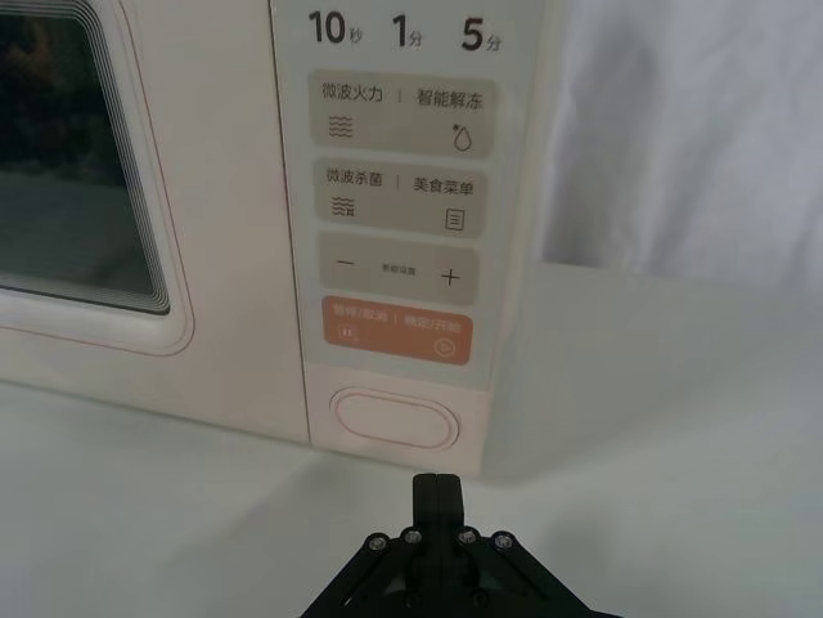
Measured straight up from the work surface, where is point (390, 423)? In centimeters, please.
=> 4.0 centimeters
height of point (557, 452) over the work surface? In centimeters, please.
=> 0.0 centimeters
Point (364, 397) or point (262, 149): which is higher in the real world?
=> point (262, 149)
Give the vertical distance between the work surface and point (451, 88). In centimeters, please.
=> 17.8 centimeters
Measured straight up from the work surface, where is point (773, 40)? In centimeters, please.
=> 18.2 centimeters
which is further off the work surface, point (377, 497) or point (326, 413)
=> point (326, 413)
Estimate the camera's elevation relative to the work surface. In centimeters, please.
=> 20.1 centimeters
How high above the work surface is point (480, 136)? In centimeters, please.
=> 16.5 centimeters
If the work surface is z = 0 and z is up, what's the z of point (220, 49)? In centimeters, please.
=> 18.4 centimeters
